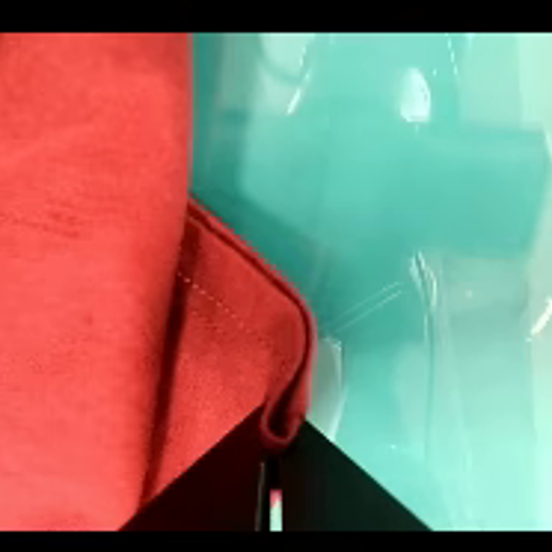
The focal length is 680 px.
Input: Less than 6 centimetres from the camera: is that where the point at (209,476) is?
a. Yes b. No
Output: b
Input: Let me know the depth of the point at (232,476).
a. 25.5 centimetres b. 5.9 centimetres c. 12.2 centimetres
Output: c
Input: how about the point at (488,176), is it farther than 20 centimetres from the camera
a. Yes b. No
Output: b
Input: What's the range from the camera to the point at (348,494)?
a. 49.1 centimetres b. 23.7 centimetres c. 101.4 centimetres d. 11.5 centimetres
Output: d
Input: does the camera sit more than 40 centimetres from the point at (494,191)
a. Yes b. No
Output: b
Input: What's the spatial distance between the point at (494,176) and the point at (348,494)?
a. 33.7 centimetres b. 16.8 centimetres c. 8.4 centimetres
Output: c
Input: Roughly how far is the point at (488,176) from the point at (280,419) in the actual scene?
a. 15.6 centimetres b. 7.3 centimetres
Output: b
